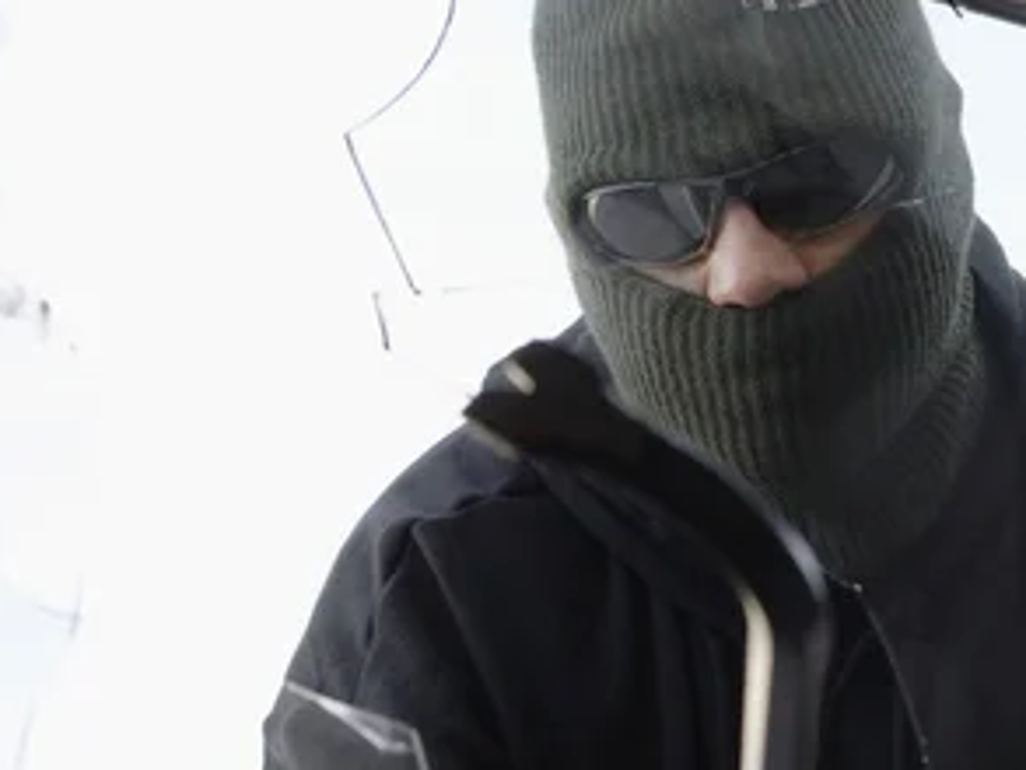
Question: Depth to the dark sunglasses, please.
A) 8.8 feet B) 3.9 feet C) 5.9 feet
Answer: C

